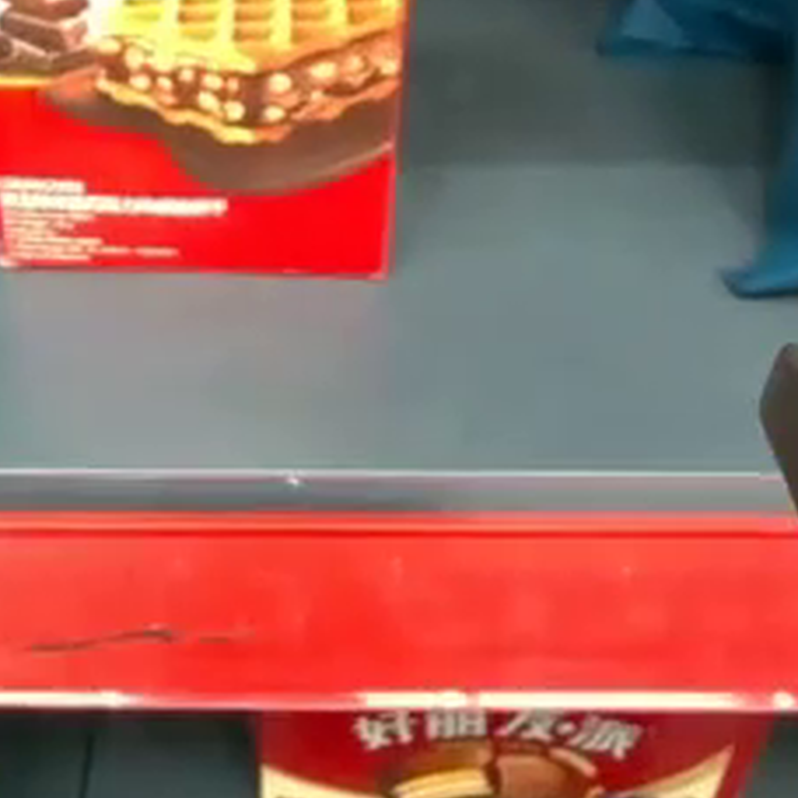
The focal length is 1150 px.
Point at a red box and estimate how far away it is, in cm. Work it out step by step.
Pixel: (600, 768)
Endpoints: (259, 763), (742, 774)
Size in the image = √((742 - 259)² + (774 - 763)²) = 483 px
Real size ≈ 25.6 cm
Distance from the camera = focal length · real size / size in the image = 1150 · 25.6 / 483 = 61.0 cm
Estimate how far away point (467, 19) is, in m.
0.45
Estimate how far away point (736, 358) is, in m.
0.27
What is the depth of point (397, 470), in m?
0.24
